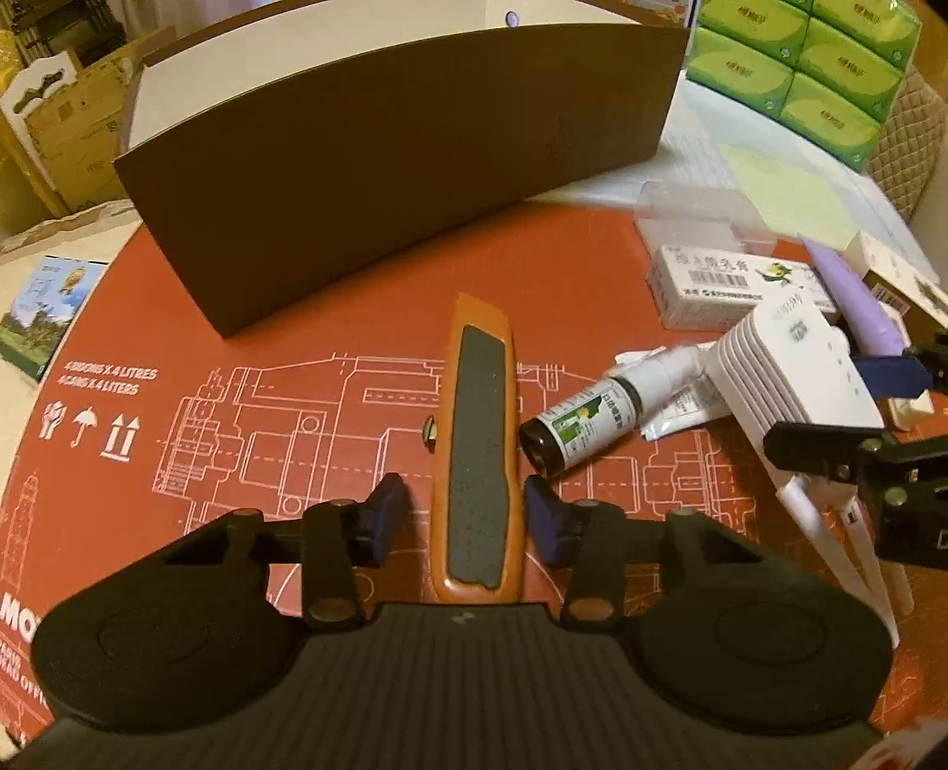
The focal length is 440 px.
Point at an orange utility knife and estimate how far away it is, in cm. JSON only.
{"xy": [476, 451], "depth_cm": 15.8}
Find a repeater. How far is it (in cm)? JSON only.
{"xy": [787, 368], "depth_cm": 12.7}
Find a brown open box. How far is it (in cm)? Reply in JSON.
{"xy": [386, 179], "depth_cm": 19.4}
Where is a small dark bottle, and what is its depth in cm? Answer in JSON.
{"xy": [585, 424], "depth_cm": 15.8}
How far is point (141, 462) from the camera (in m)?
0.171
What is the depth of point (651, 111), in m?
0.250
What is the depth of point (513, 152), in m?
0.223
